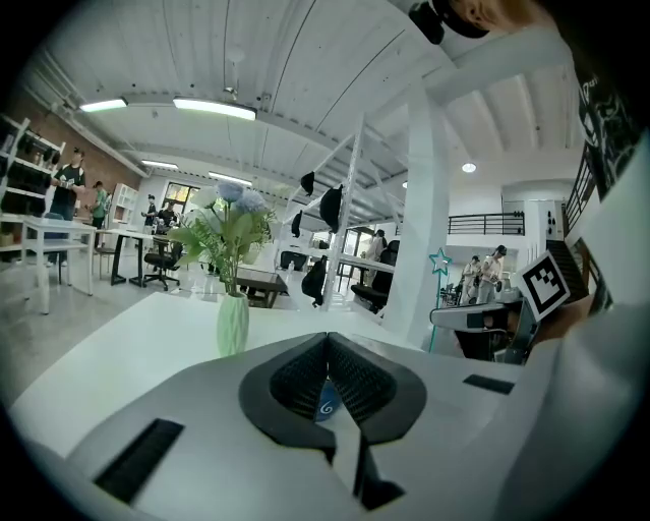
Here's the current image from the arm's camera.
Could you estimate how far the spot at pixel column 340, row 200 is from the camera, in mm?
~857 mm

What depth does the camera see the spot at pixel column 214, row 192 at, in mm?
~182 mm

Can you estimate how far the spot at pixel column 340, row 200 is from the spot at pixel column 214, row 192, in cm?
~76.1 cm

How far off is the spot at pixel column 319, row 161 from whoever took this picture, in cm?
~313.1 cm

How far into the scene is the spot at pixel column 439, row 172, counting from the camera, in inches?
~33.6 in

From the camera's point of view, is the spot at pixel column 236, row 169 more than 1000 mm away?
yes

